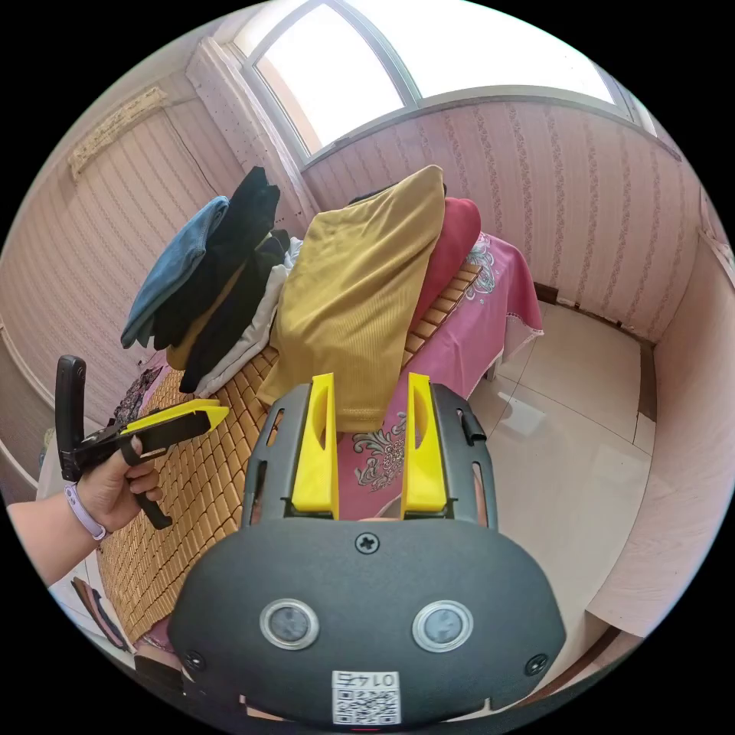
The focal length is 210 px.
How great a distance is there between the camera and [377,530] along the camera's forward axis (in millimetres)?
46

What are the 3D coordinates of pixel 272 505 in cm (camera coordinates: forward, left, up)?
(5.5, 3.0, -4.0)

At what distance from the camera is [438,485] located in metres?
0.06

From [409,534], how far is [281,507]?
0.125 feet

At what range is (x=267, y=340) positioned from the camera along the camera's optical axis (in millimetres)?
283

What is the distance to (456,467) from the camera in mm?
66

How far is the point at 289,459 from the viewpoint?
0.07 m

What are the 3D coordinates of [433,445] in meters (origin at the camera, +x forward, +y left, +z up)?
(0.074, -0.024, -0.026)

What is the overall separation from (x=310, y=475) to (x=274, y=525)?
21 millimetres

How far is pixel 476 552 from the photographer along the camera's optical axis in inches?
1.53

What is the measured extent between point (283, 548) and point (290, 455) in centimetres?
3.3

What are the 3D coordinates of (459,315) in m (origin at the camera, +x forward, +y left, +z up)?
(0.200, -0.091, 0.060)

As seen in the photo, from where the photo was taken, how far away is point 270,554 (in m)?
0.04

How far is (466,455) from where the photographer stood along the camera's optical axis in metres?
0.07

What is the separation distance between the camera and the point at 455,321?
198mm
